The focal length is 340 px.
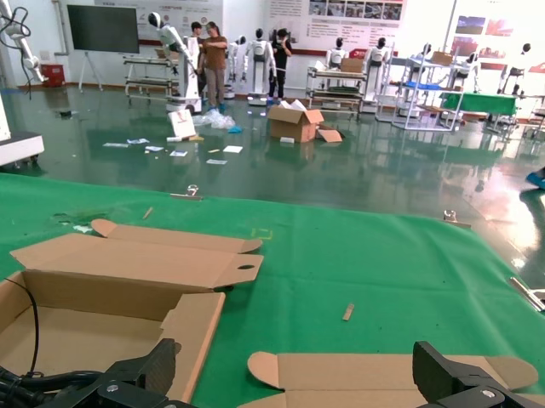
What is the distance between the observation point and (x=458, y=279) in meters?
0.529

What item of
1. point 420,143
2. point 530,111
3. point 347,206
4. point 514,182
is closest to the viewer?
point 347,206

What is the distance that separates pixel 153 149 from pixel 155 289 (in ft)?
11.121

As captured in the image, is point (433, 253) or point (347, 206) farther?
point (347, 206)

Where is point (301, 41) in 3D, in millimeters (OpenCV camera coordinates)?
(456, -2735, 5490)

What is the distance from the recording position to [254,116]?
5098mm

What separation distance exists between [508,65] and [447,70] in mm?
1137

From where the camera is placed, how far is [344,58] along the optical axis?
5267 millimetres

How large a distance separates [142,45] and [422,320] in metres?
6.265

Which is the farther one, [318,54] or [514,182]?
[318,54]

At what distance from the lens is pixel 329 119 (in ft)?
17.126

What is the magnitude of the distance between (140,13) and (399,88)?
4.289 m

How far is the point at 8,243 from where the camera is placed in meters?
0.533

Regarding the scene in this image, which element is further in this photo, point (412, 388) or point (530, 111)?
point (530, 111)

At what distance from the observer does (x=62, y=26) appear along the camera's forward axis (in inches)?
213.12

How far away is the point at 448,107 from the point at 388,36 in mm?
1636

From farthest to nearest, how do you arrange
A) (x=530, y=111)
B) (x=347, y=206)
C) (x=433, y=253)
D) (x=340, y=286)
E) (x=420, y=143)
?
(x=530, y=111)
(x=420, y=143)
(x=347, y=206)
(x=433, y=253)
(x=340, y=286)

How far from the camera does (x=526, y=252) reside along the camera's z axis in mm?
2082

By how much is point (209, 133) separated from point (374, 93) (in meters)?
2.869

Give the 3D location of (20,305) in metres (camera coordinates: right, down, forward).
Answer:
(-0.307, 0.120, 0.398)

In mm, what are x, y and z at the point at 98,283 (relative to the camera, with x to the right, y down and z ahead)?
(-213, 94, 400)

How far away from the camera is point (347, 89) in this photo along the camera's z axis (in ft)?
17.550

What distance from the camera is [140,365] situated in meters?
0.118
